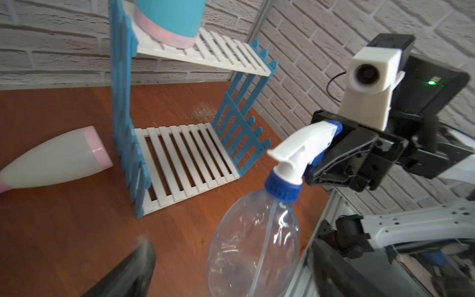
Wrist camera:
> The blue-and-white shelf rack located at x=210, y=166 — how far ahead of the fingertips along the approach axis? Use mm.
352 millimetres from the fingertips.
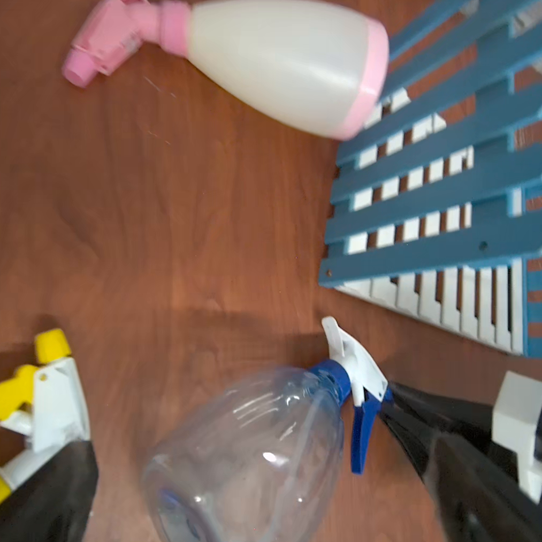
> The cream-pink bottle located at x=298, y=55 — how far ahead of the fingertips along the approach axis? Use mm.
208 millimetres from the fingertips.
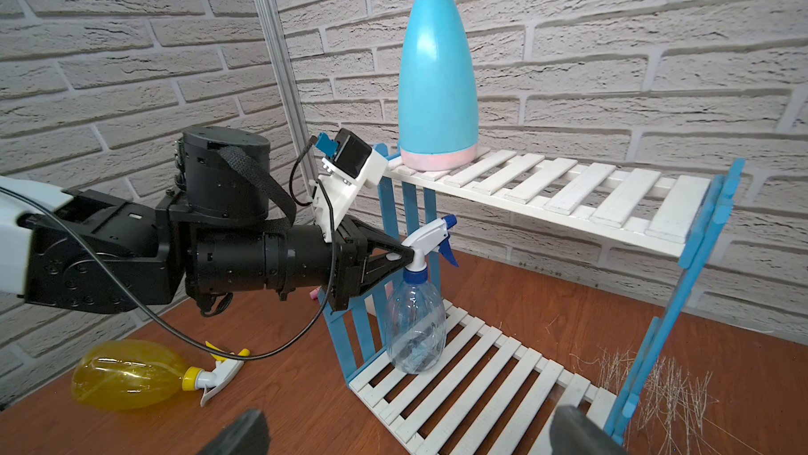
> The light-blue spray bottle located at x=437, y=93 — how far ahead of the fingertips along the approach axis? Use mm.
248 millimetres from the fingertips.
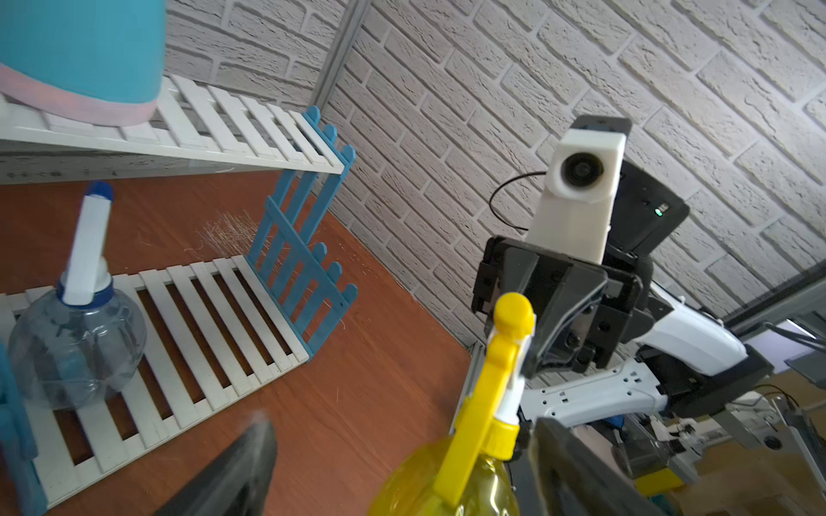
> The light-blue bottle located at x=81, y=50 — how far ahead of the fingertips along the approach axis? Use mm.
130 millimetres from the fingertips.
